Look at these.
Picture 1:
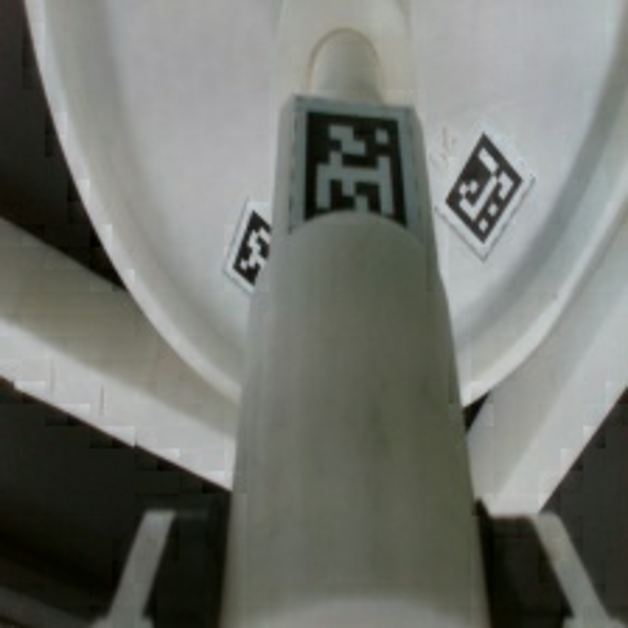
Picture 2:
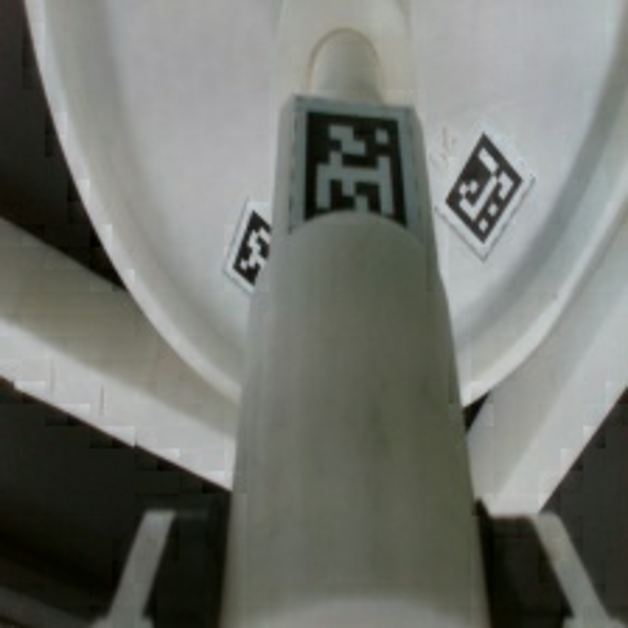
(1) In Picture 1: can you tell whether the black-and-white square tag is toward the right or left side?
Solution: Right.
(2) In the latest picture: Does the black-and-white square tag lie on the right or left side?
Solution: Right.
